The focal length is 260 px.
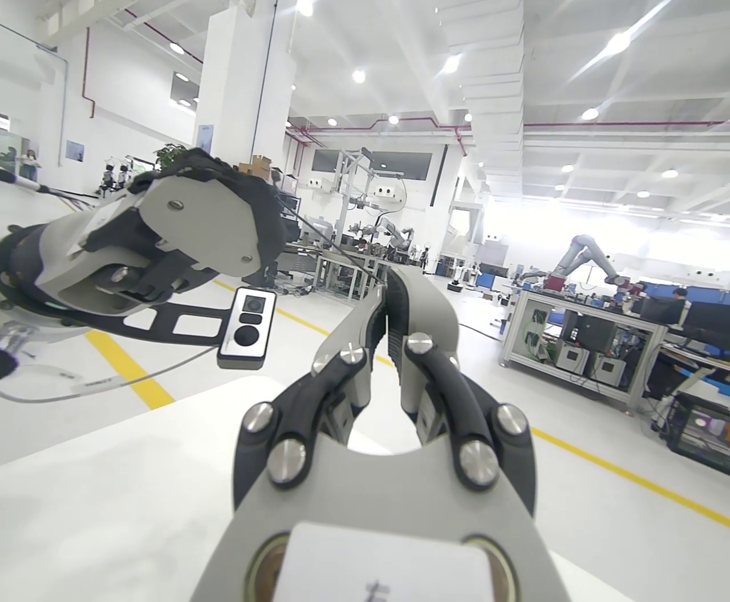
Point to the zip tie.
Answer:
(336,248)

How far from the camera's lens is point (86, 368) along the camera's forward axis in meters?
1.446

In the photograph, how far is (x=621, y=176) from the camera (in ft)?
17.681

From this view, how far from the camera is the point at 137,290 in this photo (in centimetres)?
11.8

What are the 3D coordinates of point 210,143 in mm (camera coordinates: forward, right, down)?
(3494, -2430, -1905)

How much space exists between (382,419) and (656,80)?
564.2cm

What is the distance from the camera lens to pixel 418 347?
84 millimetres

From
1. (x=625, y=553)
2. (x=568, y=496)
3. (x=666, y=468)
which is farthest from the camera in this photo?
(x=666, y=468)

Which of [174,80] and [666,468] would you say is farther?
[174,80]

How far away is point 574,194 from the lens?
6197 millimetres

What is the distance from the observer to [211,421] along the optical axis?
0.437m

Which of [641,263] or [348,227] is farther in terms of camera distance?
[641,263]

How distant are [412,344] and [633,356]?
3.438 meters

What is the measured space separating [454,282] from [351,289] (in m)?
3.504

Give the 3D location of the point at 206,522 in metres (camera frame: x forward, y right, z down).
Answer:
(0.295, -0.209, 0.280)

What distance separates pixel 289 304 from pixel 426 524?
338.6 cm

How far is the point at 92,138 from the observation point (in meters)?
5.068

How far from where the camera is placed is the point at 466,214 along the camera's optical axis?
21.782ft
